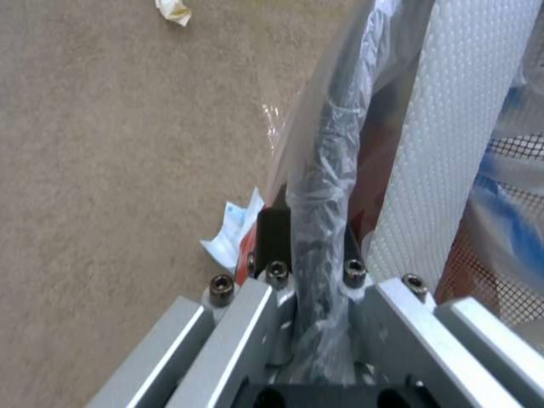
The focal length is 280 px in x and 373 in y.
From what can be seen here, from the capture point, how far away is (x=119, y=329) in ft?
1.214

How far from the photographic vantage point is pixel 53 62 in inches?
18.25

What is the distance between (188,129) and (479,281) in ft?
1.467

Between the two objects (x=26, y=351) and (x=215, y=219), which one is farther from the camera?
(x=215, y=219)

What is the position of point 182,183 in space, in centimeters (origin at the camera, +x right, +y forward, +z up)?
(-14.9, 46.2, 2.4)

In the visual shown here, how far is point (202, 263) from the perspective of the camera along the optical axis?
0.431 m

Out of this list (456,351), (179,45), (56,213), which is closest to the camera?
(456,351)

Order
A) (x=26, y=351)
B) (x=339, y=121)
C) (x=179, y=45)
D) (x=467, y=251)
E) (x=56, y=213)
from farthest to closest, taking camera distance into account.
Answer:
(x=179, y=45), (x=56, y=213), (x=26, y=351), (x=467, y=251), (x=339, y=121)

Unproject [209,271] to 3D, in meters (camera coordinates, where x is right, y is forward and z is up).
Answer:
(-0.098, 0.430, -0.079)

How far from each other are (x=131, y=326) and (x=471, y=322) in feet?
1.319

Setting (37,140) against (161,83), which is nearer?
(37,140)

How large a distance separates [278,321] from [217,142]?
445 millimetres

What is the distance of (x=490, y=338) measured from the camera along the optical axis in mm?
68

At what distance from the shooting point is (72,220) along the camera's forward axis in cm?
39.5

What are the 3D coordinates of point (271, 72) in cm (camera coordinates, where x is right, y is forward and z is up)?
(-0.3, 60.5, 21.3)

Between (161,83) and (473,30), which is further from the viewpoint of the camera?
(161,83)

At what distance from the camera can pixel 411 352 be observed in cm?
7.0

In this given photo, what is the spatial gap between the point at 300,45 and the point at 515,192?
1.858 feet

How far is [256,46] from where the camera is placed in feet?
2.026

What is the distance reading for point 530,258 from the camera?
0.175 meters

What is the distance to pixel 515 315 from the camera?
18.5 centimetres

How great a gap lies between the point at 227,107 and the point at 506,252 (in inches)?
18.20

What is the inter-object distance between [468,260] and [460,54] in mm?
140
